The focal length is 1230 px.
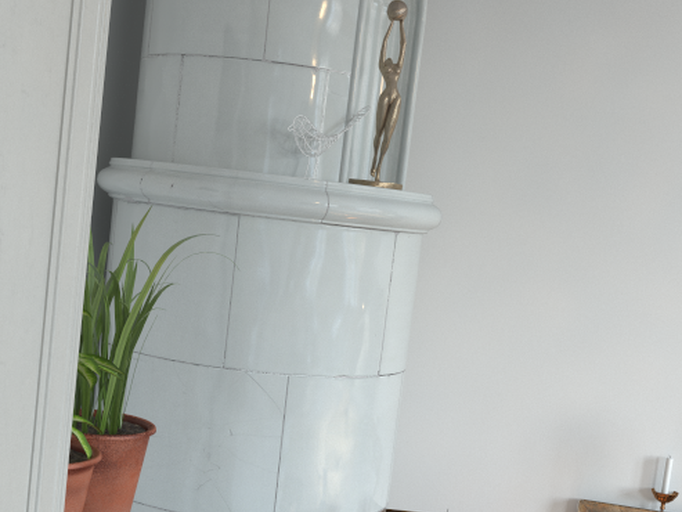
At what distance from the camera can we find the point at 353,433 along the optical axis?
102 inches

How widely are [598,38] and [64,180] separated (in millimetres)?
2437

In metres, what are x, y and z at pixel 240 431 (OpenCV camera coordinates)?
(-0.21, 0.36, 2.49)

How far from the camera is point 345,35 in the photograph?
100 inches

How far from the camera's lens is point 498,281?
10.3ft

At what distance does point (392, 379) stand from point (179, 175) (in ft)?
2.12

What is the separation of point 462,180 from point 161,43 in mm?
912

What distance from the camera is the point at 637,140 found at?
3086 mm

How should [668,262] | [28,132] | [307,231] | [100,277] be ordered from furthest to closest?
1. [668,262]
2. [307,231]
3. [100,277]
4. [28,132]

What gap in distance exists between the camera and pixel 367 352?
102 inches

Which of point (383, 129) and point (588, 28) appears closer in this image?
point (383, 129)

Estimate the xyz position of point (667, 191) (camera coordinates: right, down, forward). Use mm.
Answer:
(807, -157, 3076)

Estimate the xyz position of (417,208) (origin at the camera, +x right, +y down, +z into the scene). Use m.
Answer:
(0.16, -0.10, 2.60)

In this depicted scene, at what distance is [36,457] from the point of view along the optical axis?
2.82 ft

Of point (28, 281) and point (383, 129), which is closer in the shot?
point (28, 281)

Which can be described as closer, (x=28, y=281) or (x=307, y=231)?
(x=28, y=281)

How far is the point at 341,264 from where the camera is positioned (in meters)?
2.52

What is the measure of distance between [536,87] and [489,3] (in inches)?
9.5

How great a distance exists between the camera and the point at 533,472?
10.3 feet

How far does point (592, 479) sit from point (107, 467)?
1752 millimetres

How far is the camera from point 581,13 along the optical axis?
310 centimetres

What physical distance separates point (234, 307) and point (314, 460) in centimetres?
36

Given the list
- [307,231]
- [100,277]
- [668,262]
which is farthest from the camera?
[668,262]
